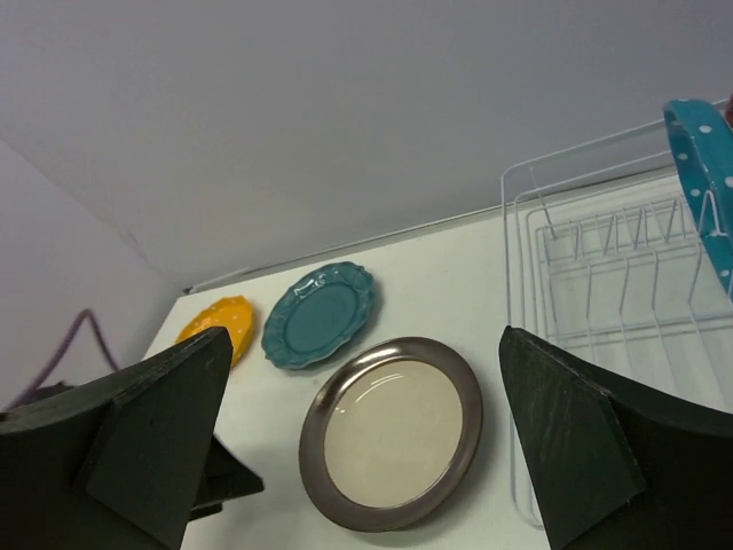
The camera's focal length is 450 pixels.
fingertip-to-blue plate @ <701, 136> distance (centimeters) ... 31.6
